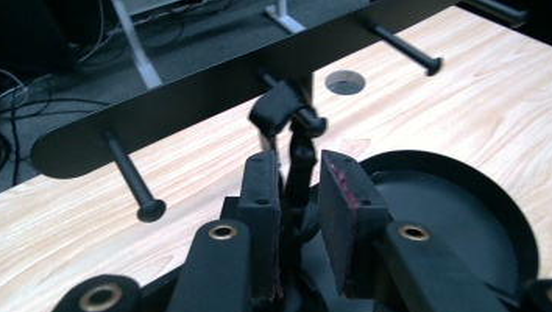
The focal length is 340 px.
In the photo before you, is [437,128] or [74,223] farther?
[437,128]

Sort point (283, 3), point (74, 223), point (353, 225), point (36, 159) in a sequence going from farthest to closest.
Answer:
point (283, 3) → point (74, 223) → point (36, 159) → point (353, 225)

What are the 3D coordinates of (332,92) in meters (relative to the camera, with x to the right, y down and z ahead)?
(0.069, -0.077, 0.419)

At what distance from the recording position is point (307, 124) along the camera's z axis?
0.359 ft

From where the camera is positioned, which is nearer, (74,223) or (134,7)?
(74,223)

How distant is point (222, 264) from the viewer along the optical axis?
0.198ft

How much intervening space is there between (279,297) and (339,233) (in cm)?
12.9

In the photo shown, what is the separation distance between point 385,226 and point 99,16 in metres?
1.980

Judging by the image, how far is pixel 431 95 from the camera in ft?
1.324

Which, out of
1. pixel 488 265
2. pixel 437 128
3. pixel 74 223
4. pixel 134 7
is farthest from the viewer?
pixel 134 7

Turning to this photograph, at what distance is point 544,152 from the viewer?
1.115 ft

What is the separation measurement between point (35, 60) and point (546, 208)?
5.725 feet

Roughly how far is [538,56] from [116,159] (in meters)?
0.516

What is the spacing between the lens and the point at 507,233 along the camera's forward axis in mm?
284

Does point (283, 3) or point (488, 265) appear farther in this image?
point (283, 3)

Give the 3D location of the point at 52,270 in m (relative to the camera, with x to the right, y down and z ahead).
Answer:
(-0.199, 0.102, 0.291)

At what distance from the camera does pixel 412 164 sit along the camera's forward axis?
0.321 m

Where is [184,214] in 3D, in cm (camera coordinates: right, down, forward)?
(-8.8, 5.6, 32.1)

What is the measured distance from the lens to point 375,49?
47.1 centimetres

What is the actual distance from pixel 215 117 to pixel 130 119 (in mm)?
284

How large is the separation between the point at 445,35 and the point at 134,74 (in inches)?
56.79

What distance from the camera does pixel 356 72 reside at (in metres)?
0.441

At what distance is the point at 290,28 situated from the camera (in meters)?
1.718
